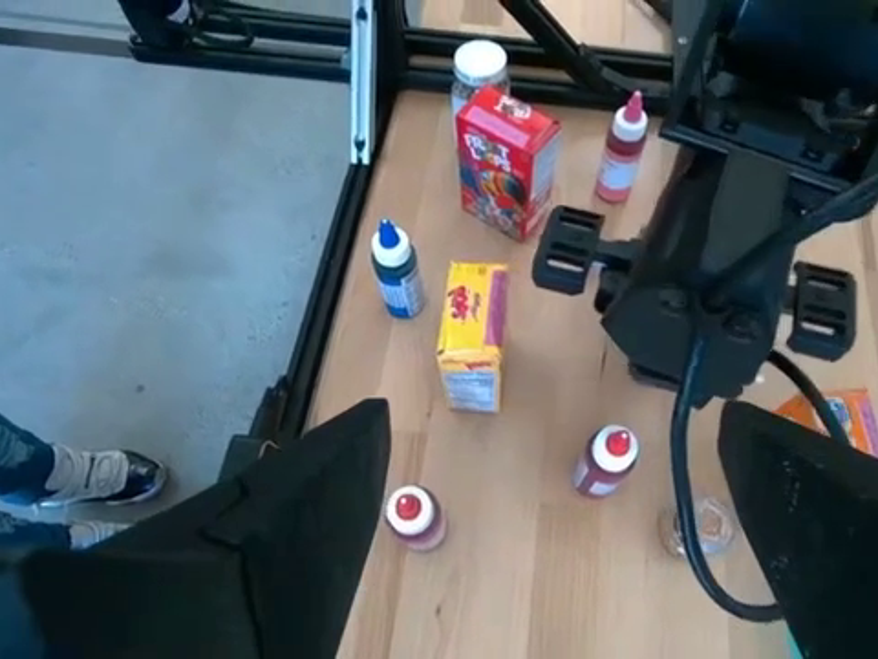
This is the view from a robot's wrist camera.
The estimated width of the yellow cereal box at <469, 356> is 39 mm.
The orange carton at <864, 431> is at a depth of 354 mm.
